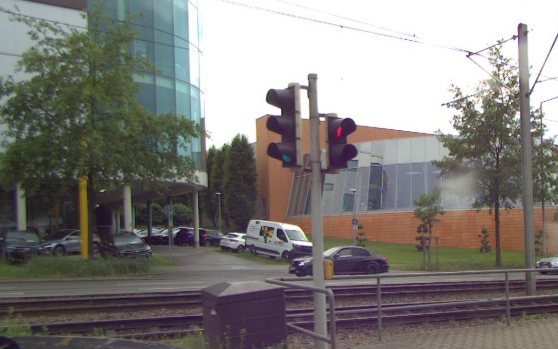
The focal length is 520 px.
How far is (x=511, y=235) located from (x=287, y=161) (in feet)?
156

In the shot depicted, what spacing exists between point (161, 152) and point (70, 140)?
379 cm

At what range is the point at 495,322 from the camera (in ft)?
26.4

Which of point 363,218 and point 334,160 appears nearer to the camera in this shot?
point 334,160

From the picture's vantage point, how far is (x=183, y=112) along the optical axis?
2541 cm

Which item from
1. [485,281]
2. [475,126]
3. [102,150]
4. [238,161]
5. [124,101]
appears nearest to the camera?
[485,281]

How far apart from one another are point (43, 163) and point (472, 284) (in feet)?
54.9

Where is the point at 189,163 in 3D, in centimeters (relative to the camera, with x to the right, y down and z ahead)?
(-395, -41, 2446)

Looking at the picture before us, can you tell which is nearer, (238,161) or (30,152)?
(30,152)

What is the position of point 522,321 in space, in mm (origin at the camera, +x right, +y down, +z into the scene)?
(4048, 2336, 8033)

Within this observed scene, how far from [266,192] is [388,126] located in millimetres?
20696

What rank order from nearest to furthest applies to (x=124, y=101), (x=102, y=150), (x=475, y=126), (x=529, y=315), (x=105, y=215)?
1. (x=529, y=315)
2. (x=102, y=150)
3. (x=124, y=101)
4. (x=475, y=126)
5. (x=105, y=215)

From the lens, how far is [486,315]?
31.2 ft

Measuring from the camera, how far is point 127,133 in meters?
24.1

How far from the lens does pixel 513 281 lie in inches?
665

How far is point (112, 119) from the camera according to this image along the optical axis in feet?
89.0

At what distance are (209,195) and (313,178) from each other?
63.0 meters

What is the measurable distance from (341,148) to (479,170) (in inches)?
1110

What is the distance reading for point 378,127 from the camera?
230 ft

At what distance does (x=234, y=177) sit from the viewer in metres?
59.7

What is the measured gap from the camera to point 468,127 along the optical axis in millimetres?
32389

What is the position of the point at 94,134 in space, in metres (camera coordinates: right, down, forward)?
(-6.71, -1.33, 20.85)

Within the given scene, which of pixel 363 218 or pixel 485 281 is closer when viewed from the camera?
pixel 485 281
